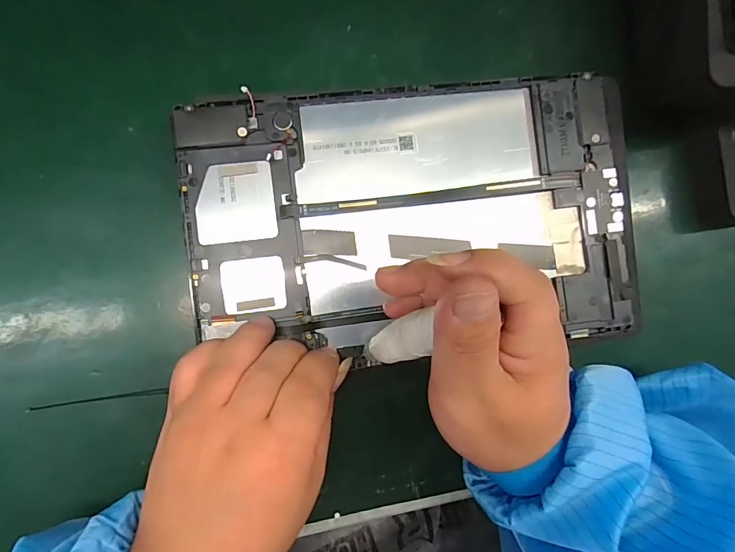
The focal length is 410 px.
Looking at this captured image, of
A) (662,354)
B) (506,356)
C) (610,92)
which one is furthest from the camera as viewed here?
(662,354)

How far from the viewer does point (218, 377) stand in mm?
177

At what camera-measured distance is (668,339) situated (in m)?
0.270

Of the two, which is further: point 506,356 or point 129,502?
point 129,502

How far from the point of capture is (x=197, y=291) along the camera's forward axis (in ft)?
0.693

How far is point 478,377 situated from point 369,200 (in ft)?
0.378

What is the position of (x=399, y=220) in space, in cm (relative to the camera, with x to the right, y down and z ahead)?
(1.7, -3.0, 22.5)

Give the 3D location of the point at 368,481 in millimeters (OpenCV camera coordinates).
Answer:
(1, 124, 244)

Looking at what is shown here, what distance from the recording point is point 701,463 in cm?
16.9

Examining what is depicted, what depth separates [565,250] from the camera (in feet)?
0.770

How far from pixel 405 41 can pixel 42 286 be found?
257mm

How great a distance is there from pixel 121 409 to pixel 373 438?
0.148 meters

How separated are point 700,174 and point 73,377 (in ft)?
1.300

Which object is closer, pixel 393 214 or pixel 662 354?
pixel 393 214

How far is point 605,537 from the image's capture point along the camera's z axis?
159mm

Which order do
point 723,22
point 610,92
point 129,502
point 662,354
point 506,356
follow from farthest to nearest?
point 662,354 → point 610,92 → point 723,22 → point 129,502 → point 506,356

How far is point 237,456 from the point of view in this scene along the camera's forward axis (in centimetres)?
15.8

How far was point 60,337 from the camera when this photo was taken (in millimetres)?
226

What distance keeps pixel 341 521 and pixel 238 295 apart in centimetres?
14.8

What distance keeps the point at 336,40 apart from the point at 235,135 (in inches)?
3.69

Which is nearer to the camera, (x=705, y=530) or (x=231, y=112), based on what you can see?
(x=705, y=530)

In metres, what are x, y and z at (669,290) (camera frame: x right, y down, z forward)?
(0.199, 0.010, 0.273)

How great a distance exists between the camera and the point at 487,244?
0.755ft
